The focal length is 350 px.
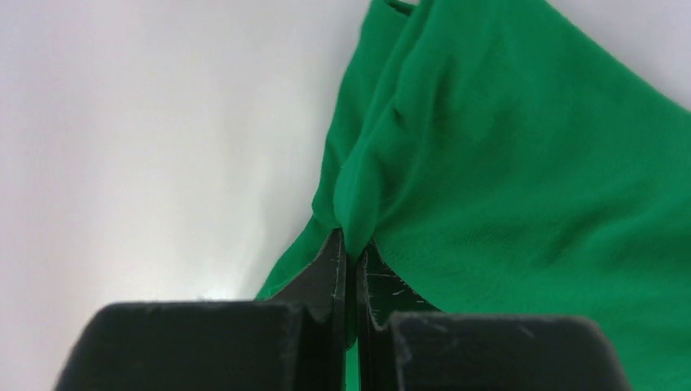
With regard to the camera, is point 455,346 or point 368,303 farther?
point 368,303

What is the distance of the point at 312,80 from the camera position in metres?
0.153

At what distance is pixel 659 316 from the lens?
16.0cm

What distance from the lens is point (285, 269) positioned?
7.40 inches

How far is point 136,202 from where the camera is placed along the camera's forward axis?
0.192 m

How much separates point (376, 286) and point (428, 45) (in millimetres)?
98

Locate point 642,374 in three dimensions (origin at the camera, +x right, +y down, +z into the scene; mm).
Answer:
(143, 88, 171)

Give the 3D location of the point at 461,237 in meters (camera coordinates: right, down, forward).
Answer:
(0.050, 0.019, 0.159)

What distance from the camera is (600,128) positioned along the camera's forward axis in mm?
140

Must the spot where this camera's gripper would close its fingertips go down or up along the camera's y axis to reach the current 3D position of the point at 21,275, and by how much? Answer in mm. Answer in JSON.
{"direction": "down", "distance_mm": 33}

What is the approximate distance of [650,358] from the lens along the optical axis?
168 millimetres

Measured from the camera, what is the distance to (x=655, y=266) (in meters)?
0.151

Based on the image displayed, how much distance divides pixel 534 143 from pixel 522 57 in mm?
35

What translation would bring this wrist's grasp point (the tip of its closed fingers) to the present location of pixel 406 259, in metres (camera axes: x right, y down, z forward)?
(0.026, 0.011, 0.015)

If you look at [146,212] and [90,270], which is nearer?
[146,212]

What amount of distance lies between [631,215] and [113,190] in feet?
0.828

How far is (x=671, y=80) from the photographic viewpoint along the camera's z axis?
0.440 feet

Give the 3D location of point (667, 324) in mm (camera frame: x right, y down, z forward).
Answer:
(147, 60, 162)

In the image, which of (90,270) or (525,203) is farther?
(90,270)

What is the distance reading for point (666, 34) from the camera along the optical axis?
12.9 cm

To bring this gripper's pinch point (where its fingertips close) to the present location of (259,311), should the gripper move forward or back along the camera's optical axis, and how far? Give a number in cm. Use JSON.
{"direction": "back", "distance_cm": 11.6}

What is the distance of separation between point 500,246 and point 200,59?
15.9 cm

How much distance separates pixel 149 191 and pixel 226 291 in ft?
0.232

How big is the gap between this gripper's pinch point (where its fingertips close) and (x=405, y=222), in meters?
0.028

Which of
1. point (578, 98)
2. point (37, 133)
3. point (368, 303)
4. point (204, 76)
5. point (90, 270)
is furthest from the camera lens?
point (90, 270)

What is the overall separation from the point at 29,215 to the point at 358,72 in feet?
0.695

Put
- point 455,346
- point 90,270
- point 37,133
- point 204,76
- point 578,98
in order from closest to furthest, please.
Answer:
point 455,346
point 578,98
point 204,76
point 37,133
point 90,270
